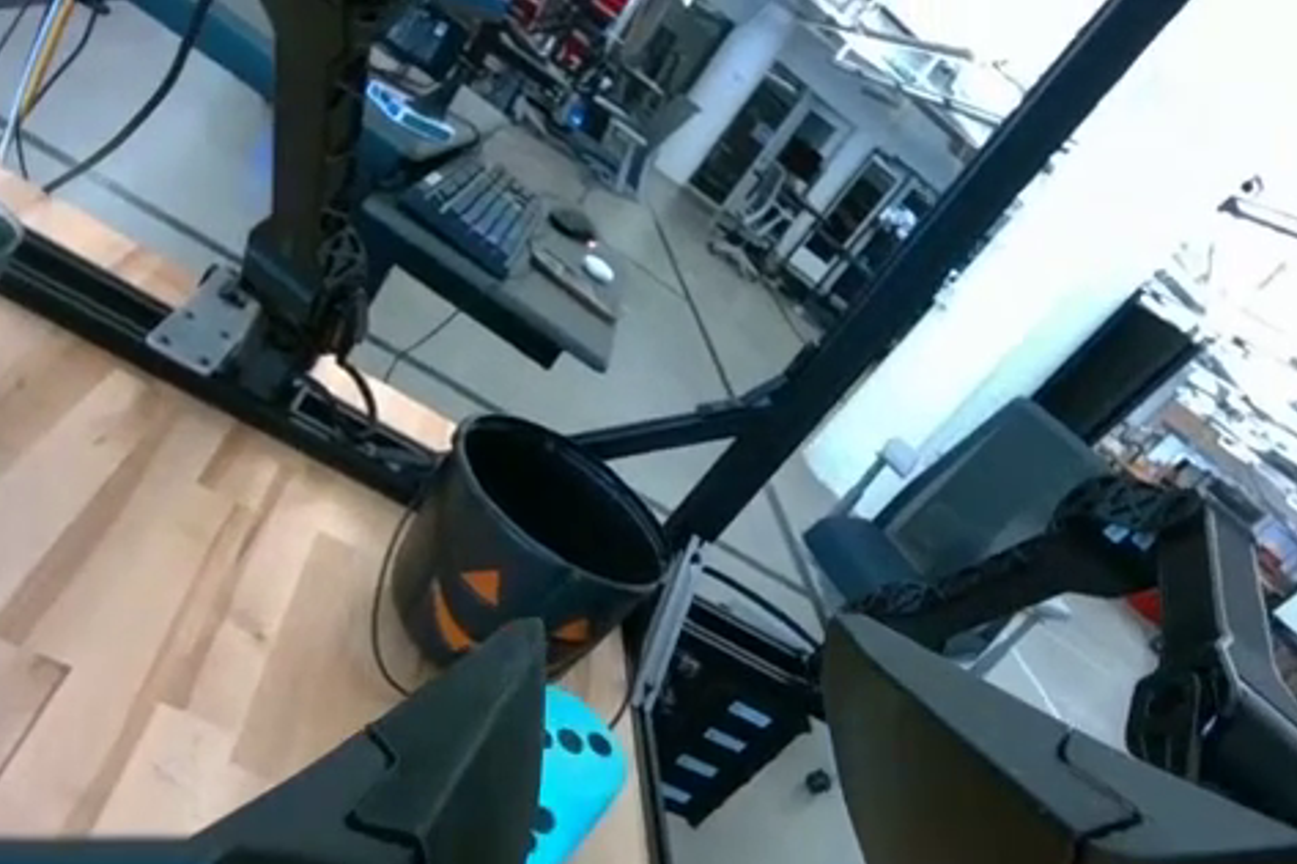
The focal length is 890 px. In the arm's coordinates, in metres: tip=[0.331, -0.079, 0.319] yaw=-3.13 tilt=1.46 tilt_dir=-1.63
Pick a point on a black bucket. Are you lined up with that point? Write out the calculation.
Black bucket: at (579, 574)
Spot straight below the gripper: below the image
Error right in the image ≈ 0.100 m
Error up in the image ≈ 0.363 m
Image right, in the arm's axes = (cos(yaw), sin(yaw)) = (cos(-3.13), sin(-3.13)) = (-1.000, -0.012)
Image up, in the arm's axes = (-sin(yaw), cos(yaw)) = (0.012, -1.000)
Move = error right × image right + error up × image up = 0.100 × (-1.000, -0.012) + 0.363 × (0.012, -1.000) = (-0.096, -0.364) m
Goal = tip + move = (0.331, -0.079) + (-0.096, -0.364) = (0.235, -0.443) m
Length of the move = √((-0.096)² + (-0.364)²) = 0.376 m
Lined up (within 0.02 m)? 0.376 ≥ 0.02, so no
